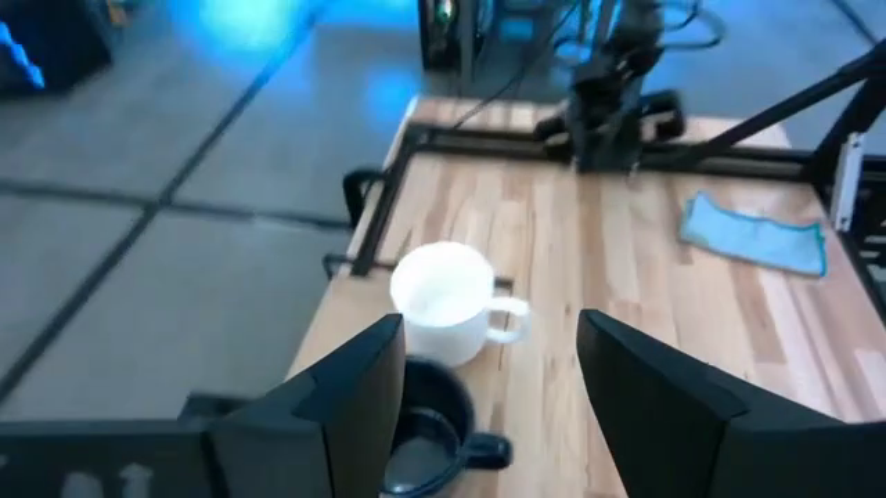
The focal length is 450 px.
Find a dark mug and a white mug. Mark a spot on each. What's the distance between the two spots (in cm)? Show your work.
Dark mug: pixel (438, 448), depth ≈ 38.8 cm
White mug: pixel (445, 274), depth ≈ 39.7 cm
Gap in the image plane ≈ 15.1 cm
Depth gap = 39.7 − 38.8 = 0.9 cm
Total distance = √(gap in the image plane² + depth gap²) = √(15.1² + 0.9²) = 15.1 cm
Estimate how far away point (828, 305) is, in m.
0.636
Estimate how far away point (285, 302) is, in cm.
168.2
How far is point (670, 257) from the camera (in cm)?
70.7
